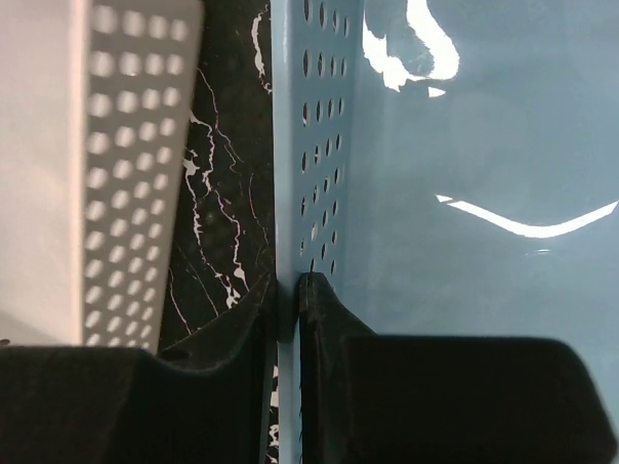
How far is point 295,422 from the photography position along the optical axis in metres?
0.147

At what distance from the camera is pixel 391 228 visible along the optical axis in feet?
0.667

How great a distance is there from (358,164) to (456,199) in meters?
0.050

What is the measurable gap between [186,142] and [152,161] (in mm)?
26

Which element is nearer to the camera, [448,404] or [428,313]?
[448,404]

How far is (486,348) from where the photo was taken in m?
0.033

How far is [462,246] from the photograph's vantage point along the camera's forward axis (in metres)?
0.197

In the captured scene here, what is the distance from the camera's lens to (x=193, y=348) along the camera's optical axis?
7.6 cm

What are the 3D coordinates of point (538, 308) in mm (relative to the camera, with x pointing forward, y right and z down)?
(196, 113, 38)

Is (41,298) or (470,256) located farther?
(41,298)

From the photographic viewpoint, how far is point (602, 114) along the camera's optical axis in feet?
0.523

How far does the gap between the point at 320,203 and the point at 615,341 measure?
0.158 meters

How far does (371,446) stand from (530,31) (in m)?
0.180

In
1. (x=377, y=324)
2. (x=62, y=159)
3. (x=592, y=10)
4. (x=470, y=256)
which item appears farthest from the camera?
(x=62, y=159)

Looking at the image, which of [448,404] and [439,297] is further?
[439,297]

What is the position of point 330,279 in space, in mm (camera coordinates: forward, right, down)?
(188, 10, 22)

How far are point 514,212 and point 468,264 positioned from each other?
0.109 ft

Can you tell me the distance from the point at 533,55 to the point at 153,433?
0.612ft

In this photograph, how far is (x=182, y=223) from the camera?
24.5 cm

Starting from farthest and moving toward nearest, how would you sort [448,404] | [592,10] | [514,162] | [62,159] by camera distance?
[62,159] → [514,162] → [592,10] → [448,404]

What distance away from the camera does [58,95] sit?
0.779 feet

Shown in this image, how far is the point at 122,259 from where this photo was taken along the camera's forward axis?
0.698ft

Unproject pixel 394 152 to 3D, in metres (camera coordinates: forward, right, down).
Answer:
(0.191, 0.040, -0.038)
